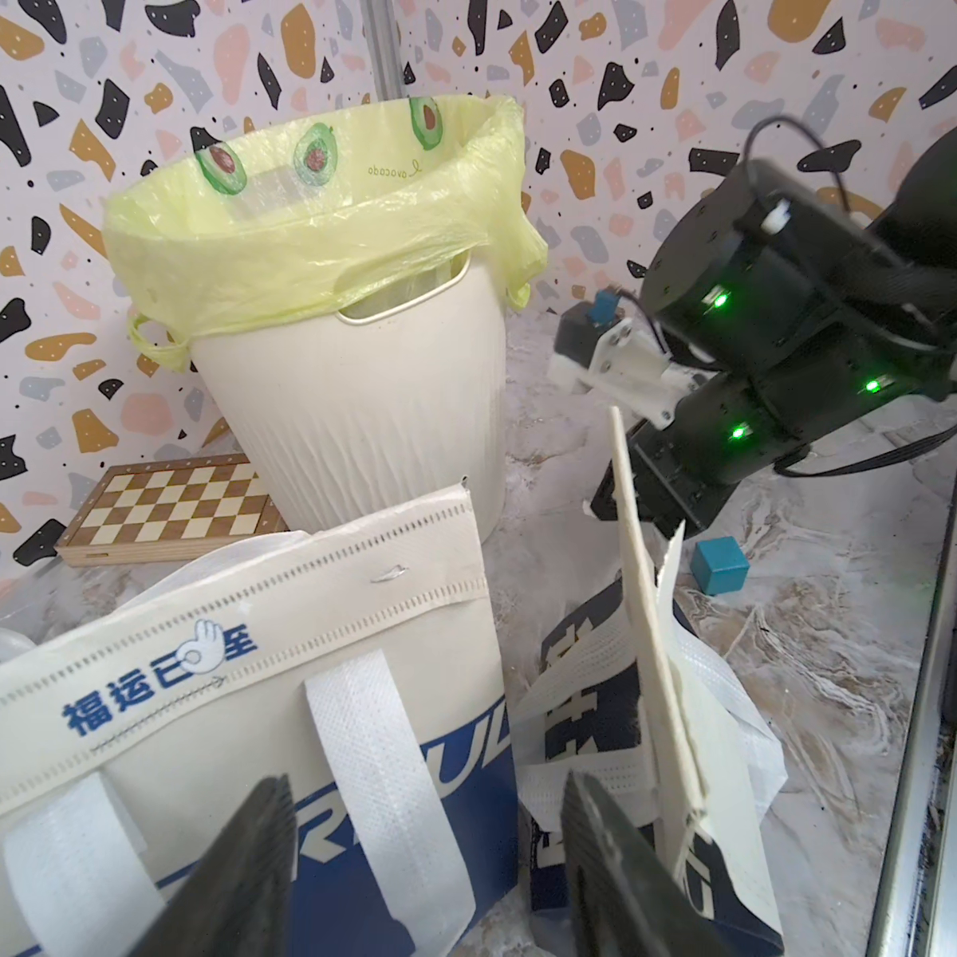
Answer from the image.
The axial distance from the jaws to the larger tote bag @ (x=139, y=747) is 4cm.
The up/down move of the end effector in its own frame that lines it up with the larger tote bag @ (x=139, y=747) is 4cm down.
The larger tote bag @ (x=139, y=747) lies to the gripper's left.
